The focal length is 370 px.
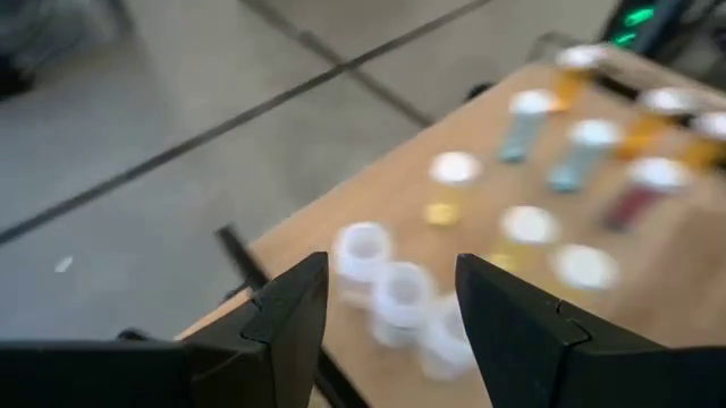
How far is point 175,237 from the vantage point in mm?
1332

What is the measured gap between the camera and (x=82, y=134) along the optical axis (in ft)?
5.389

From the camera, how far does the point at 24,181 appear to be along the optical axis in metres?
1.486

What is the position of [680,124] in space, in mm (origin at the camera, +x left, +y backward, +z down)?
(-300, -346, -79)

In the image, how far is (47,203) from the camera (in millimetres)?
1417

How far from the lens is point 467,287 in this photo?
95mm

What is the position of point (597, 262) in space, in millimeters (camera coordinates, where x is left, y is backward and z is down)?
(-126, -198, 30)

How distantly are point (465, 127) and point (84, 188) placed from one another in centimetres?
165.3

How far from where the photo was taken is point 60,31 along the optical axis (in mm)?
1747

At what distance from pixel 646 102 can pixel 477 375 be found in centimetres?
33.1

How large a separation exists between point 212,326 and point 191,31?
8.271 feet

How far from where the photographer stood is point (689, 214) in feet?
0.939

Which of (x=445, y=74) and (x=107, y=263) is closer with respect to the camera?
(x=107, y=263)

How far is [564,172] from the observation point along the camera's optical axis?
0.981 feet

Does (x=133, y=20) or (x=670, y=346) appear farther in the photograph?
(x=133, y=20)

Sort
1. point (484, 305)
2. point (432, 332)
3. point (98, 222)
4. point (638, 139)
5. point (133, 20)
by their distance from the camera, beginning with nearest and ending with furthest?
point (484, 305) → point (432, 332) → point (638, 139) → point (98, 222) → point (133, 20)

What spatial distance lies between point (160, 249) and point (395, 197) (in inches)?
50.03
